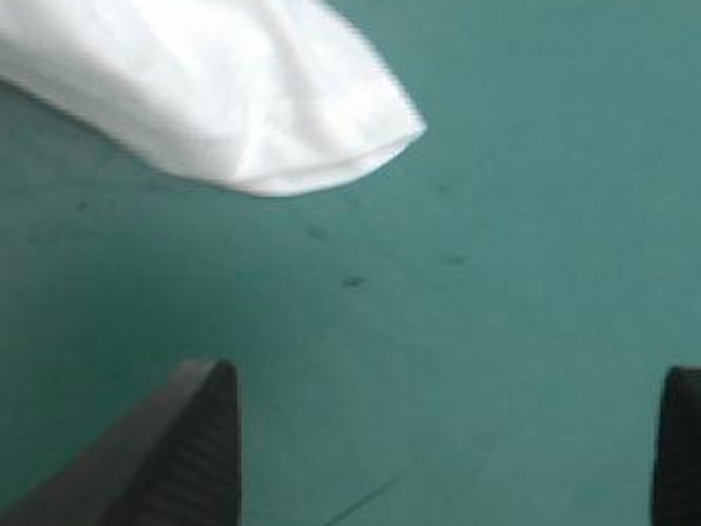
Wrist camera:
The camera sees the T-shirt at (251,84) at a depth of 0.309 m.
Compared with the spot at pixel (197,518), the spot at pixel (214,129) is farther from the lens by 0.199 m.
Of the spot at pixel (210,512) and the spot at pixel (507,428), the more remote from the camera is the spot at pixel (507,428).
Along the camera's viewing axis, the spot at pixel (535,129) is 0.335 m out.
The image puts the spot at pixel (608,394) at a depth of 0.341 m.
